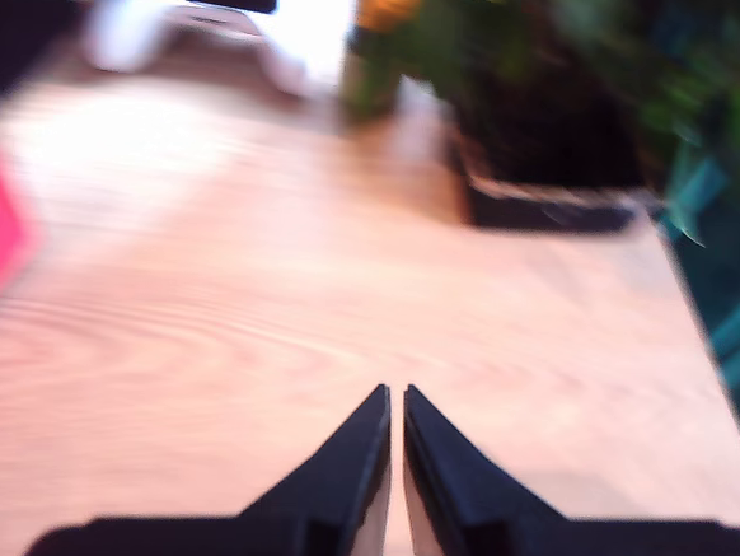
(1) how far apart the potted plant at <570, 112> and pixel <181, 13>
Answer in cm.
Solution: 28.0 cm
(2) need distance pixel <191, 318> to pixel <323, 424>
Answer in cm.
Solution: 9.2 cm
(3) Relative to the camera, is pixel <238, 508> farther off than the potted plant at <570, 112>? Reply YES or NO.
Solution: NO
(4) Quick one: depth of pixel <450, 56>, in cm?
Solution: 30.0 cm
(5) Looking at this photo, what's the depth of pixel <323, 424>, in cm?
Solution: 28.6 cm
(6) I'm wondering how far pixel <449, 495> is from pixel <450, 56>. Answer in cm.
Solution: 26.3 cm
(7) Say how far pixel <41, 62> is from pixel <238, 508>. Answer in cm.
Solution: 35.6 cm
